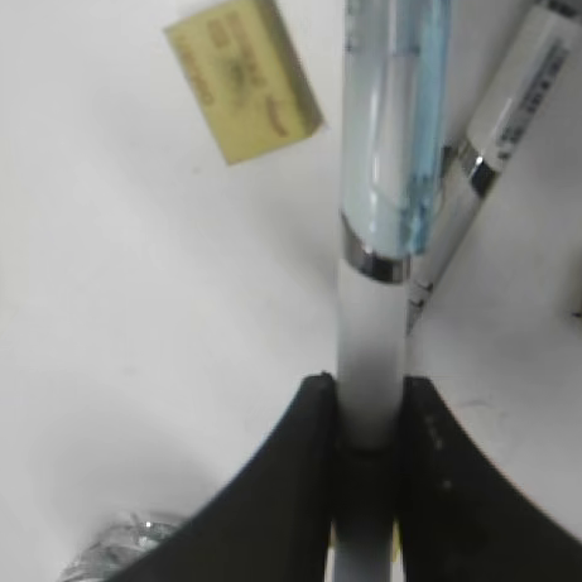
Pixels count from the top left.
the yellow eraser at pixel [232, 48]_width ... 2 centimetres
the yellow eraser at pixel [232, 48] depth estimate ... 13 centimetres
